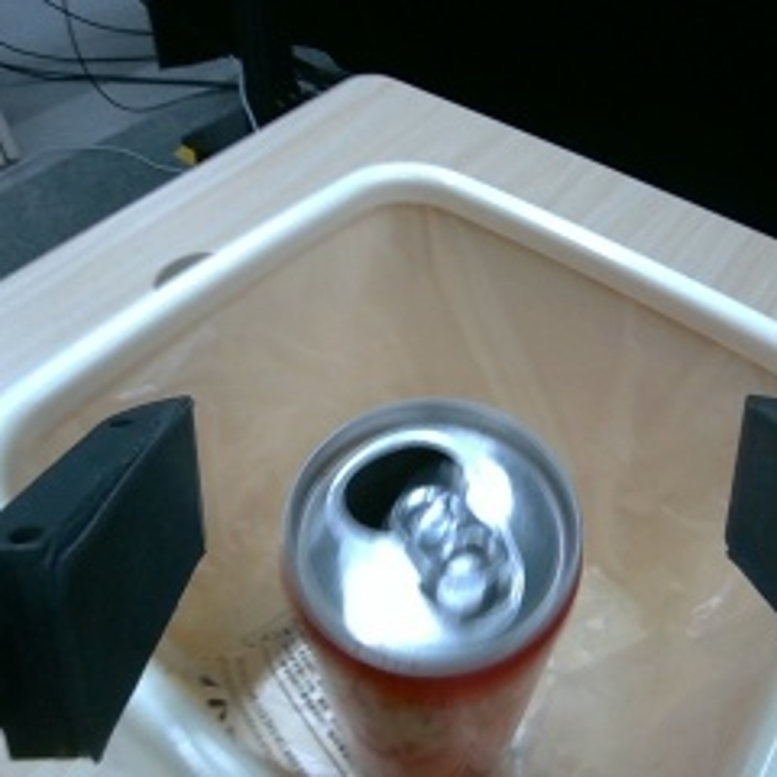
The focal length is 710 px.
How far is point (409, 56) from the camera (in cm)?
131.9
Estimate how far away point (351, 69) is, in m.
1.460
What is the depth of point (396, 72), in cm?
137.4
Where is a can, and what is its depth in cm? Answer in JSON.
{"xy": [432, 558], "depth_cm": 12.7}
